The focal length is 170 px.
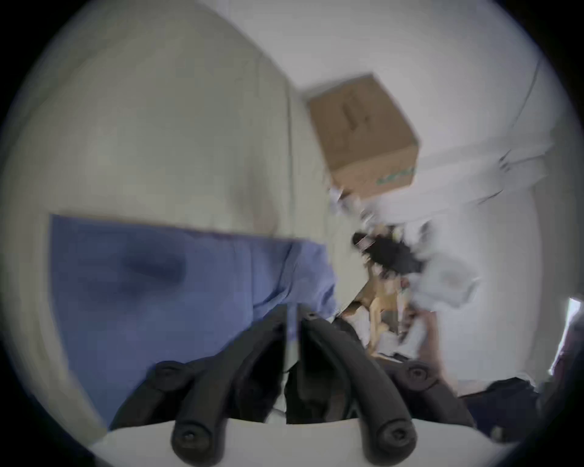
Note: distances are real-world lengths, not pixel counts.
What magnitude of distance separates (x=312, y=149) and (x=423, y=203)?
3018 millimetres

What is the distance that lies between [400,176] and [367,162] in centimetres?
34.1

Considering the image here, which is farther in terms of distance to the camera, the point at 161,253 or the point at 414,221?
the point at 414,221

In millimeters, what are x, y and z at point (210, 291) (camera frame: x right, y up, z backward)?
(-85, -59, -162)

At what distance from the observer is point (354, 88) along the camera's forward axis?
0.775 meters

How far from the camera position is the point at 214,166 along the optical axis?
0.680 ft

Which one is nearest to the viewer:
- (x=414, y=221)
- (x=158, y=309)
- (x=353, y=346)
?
(x=353, y=346)

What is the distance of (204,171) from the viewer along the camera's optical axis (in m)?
0.191

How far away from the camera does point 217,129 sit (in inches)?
8.64

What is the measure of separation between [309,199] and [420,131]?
1674 mm

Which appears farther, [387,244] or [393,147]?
[393,147]

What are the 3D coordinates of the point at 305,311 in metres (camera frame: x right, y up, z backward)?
(0.007, -0.045, -0.093)

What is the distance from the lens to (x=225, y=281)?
0.592 feet

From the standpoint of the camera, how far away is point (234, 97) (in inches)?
10.56

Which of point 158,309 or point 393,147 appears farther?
point 393,147

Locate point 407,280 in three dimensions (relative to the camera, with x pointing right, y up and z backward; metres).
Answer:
(0.176, -0.071, -0.222)

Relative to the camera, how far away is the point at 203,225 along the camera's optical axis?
179mm

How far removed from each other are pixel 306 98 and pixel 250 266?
46.44 inches

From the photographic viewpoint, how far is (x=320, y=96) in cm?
89.7

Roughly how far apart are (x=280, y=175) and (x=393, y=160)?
69.8 centimetres

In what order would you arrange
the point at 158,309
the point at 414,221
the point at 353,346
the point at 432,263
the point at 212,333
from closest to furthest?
the point at 353,346 → the point at 158,309 → the point at 212,333 → the point at 432,263 → the point at 414,221

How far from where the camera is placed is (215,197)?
20.1 centimetres

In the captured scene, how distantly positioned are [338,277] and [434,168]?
8.746ft
